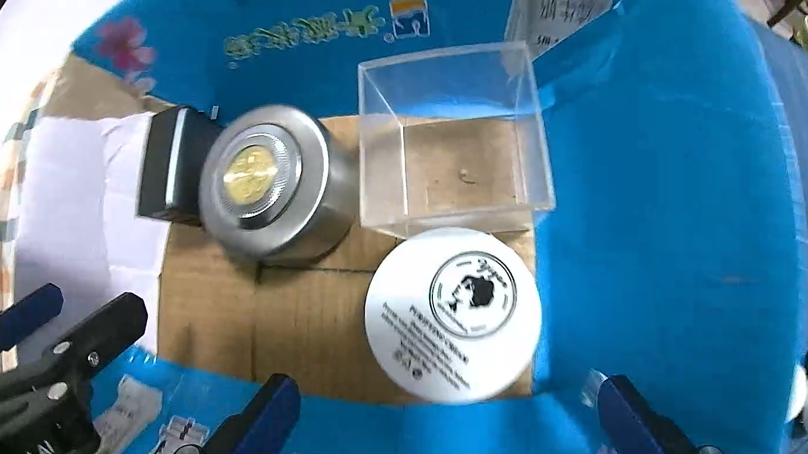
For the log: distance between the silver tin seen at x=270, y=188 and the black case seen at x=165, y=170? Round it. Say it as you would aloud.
seven centimetres
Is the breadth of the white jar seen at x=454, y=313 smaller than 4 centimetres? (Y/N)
N
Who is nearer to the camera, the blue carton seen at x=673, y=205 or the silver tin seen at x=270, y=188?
the blue carton
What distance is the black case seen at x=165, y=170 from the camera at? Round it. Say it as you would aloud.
fourteen centimetres
